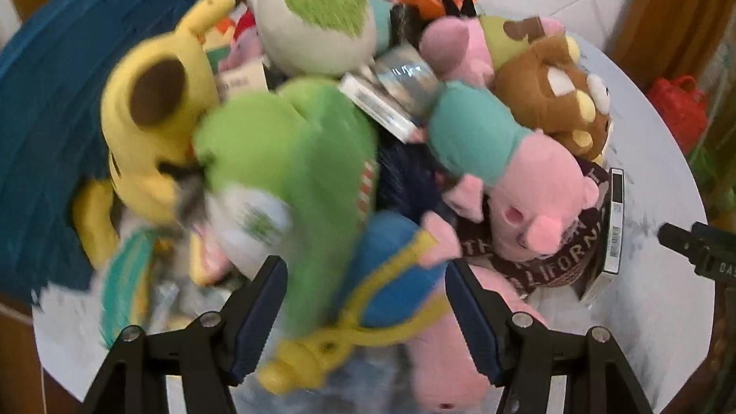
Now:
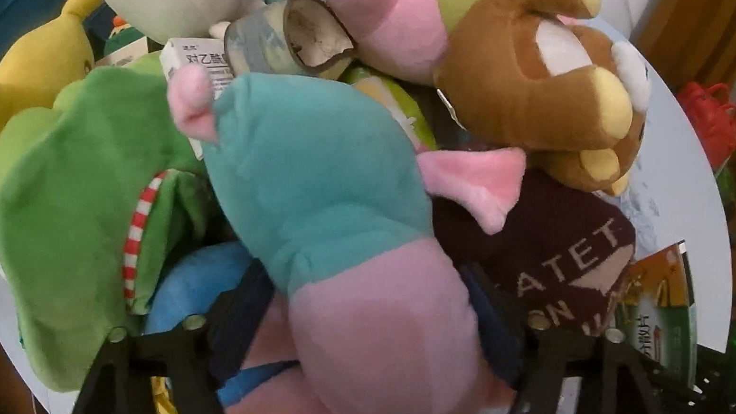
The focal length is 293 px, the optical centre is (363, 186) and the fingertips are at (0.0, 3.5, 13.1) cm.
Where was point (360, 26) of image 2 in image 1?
[444, 69]
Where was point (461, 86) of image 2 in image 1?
[516, 103]
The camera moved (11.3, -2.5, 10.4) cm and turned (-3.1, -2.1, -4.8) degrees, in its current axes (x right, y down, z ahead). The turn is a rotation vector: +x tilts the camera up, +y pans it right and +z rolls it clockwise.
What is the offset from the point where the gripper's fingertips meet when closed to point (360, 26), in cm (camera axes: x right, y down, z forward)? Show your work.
Match in image 1: (444, 69)
Lens distortion: too large to triangulate
Depth ≈ 18.6 cm
Right of the camera ≈ -0.2 cm
Down from the camera ≈ -11.4 cm
From the fingertips = (right, down, depth) - fingertips = (-0.2, -11.4, 18.6) - (0.0, 3.5, 13.1) = (-0.2, -14.9, 5.5) cm
Would the fingertips close on that exact spot? no
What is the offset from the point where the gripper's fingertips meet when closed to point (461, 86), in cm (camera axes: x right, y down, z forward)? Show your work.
Match in image 1: (516, 103)
Lens distortion: too large to triangulate
Depth ≈ 13.7 cm
Right of the camera ≈ 5.0 cm
Down from the camera ≈ -5.1 cm
From the fingertips = (right, down, depth) - fingertips = (5.0, -5.1, 13.7) - (0.0, 3.5, 13.1) = (5.0, -8.6, 0.6) cm
Would the fingertips close on that exact spot? no
